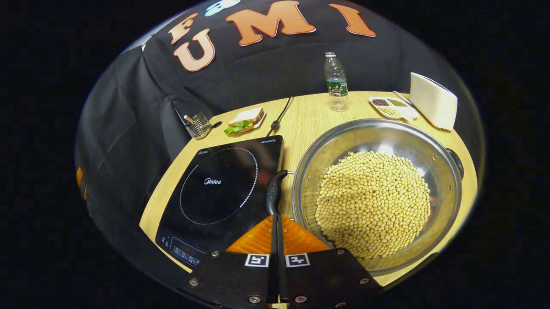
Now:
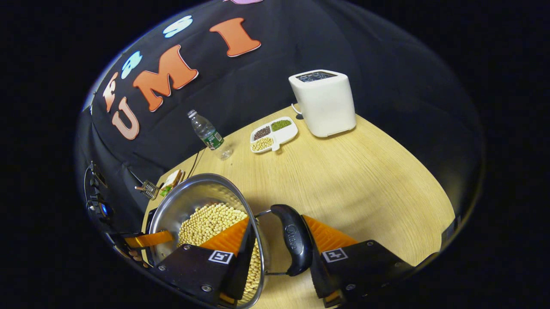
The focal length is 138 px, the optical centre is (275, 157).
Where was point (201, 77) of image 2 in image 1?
[316, 34]
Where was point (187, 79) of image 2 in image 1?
[302, 30]
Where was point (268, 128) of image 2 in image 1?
[384, 101]
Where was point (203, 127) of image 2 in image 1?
[339, 71]
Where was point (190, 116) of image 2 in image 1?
[328, 55]
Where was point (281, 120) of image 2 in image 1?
[394, 100]
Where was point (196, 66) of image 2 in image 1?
[314, 24]
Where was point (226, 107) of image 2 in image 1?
hidden
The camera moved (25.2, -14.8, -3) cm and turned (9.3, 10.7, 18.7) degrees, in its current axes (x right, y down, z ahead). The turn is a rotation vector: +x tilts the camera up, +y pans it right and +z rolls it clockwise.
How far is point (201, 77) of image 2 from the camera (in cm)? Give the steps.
Match in image 1: (316, 34)
Lens distortion: too large to triangulate
Depth by eye ≈ 46.5 cm
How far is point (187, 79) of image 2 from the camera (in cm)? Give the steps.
Match in image 1: (302, 30)
Lens distortion: too large to triangulate
Depth by eye ≈ 44.6 cm
